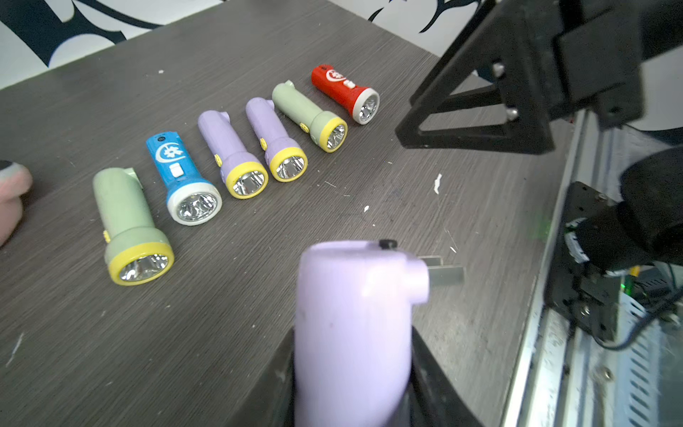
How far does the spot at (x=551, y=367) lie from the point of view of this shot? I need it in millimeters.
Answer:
approximately 242 mm
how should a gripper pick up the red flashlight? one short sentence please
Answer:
grip it gently around the middle of its body and keep clear of the clear lens at the front.
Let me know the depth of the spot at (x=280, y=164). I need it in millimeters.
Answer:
approximately 279 mm
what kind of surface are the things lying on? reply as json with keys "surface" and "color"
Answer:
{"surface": "flat tabletop", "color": "dark grey-brown"}
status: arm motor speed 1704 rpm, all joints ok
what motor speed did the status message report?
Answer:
the arm motor speed was reported as 1704 rpm.
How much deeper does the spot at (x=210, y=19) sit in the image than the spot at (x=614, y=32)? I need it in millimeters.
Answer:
approximately 385 mm
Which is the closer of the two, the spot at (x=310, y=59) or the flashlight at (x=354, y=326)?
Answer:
the flashlight at (x=354, y=326)
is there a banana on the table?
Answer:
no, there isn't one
